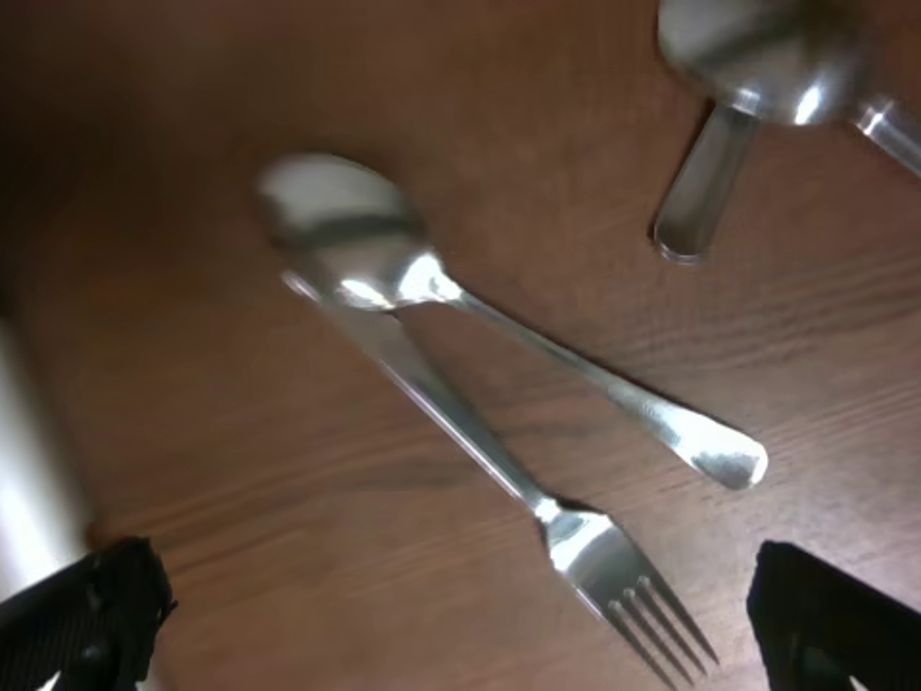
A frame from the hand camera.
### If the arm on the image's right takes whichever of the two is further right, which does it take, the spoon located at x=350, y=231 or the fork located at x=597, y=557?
The fork.

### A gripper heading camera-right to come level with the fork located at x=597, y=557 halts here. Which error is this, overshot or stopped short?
Stopped short.

